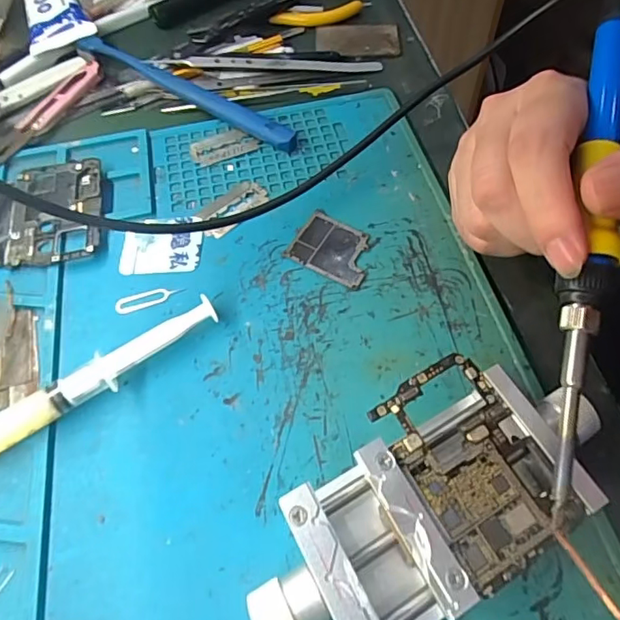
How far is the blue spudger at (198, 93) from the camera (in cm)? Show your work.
Edges: (84, 39), (296, 144)
Real span ≈ 15.3 cm
Span in the image = √((296 − 84)² + (144 − 39)²) = 237 px
Focal length ≈ 510 px
Distance from the camera = focal length × real span ÷ span in the image = 510 × 15.3 ÷ 237 = 32.9 cm
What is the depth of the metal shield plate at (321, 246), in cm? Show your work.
Edges: (292, 243), (364, 278)
Real span ≈ 4.2 cm
Span in the image = √((364 − 292)² + (278 − 243)²) = 80 px
Distance from the camera = focal length × real span ÷ span in the image = 510 × 4.2 ÷ 80 = 26.8 cm
